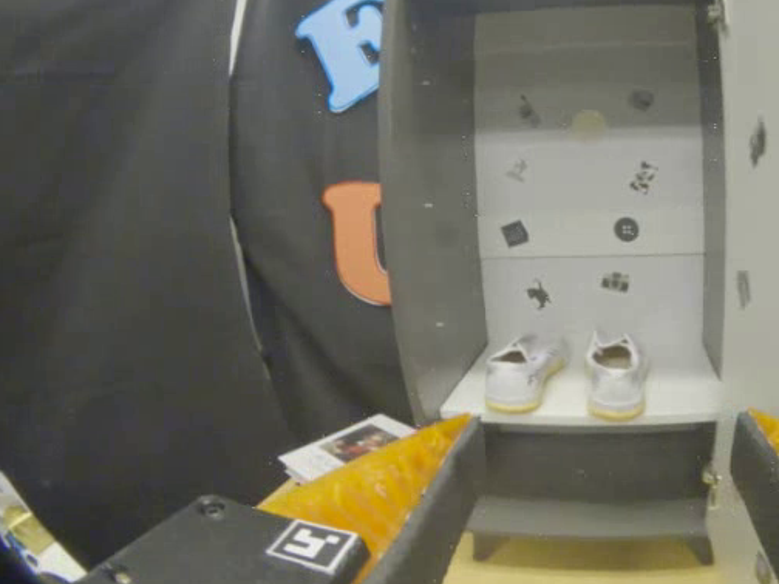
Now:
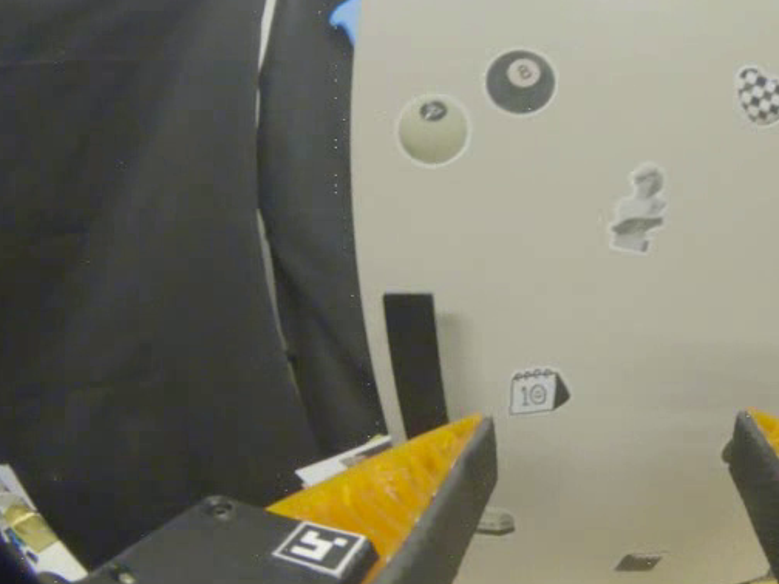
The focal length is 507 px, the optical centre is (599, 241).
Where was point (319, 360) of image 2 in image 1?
[292, 361]
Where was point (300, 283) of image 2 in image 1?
[272, 286]
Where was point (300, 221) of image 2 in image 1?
[270, 226]
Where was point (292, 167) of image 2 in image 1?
[261, 174]
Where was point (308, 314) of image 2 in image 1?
[280, 316]
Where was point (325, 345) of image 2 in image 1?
[298, 346]
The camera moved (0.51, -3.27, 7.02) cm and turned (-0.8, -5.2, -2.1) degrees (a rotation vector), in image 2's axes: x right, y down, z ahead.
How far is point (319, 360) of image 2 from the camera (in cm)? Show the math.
In image 1: (292, 361)
Lens distortion: too large to triangulate
Depth ≈ 112.9 cm
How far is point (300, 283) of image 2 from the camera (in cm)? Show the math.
In image 1: (272, 286)
Lens distortion: too large to triangulate
Depth ≈ 111.6 cm
